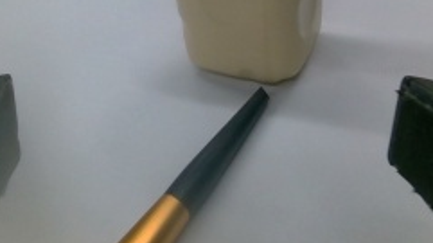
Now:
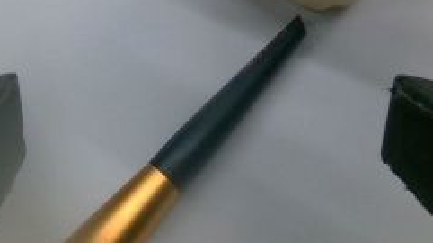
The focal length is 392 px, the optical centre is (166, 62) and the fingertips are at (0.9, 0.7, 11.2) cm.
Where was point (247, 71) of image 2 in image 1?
[229, 125]
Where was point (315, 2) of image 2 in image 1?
[271, 75]
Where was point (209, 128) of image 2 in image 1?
[207, 163]
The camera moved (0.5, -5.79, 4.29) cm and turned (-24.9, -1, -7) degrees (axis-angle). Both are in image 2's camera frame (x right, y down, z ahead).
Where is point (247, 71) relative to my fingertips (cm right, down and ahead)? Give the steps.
Match in image 1: (229, 125)
Lens distortion: small
Without the rotation = (229, 125) rotated by (24.9, 1, 7) degrees = (240, -40)
Parallax in y = -40 − 71 = -111 px
Pixels from centre = -40 − 62 = -102 px
Depth = (focal length × move down − pixels from centre × move ahead) / parallax = (392 × (-5.79) − (-102) × 4.29) / (-111) = (-2269.68 − (-437.58)) / (-111) = -1832.1 / (-111) = 16.5 cm
Right of the camera = (x − centre x) × depth / focal length = (247 − 166) × 16.5 / 392 = 3.4 cm
Down from the camera = (y − centre y) × depth / focal length = (71 − 62) × 16.5 / 392 = 0.4 cm
From the fingertips = (right, down, depth) − fingertips = (3.4, 0.4, 16.5) − (0.9, 0.7, 11.2) = (2.5, -0.3, 5.3) cm
Would the fingertips close on that exact spot? no
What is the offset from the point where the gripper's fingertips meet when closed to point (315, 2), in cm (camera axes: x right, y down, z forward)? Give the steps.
Match in image 1: (271, 75)
Lens distortion: small
Without the rotation = (271, 75) rotated by (24.9, 1, 7) degrees = (295, -89)
Parallax in y = -89 − 2 = -91 px
Pixels from centre = -89 − 62 = -151 px
Depth = (focal length × move down − pixels from centre × move ahead) / parallax = (392 × (-5.79) − (-151) × 4.29) / (-91) = (-2269.68 − (-647.79)) / (-91) = -1621.89 / (-91) = 17.8 cm
Right of the camera = (x − centre x) × depth / focal length = (315 − 166) × 17.8 / 392 = 6.8 cm
Down from the camera = (y − centre y) × depth / focal length = (2 − 62) × 17.8 / 392 = -2.7 cm
From the fingertips = (right, down, depth) − fingertips = (6.8, -2.7, 17.8) − (0.9, 0.7, 11.2) = (5.9, -3.4, 6.6) cm
Would the fingertips close on that exact spot? no
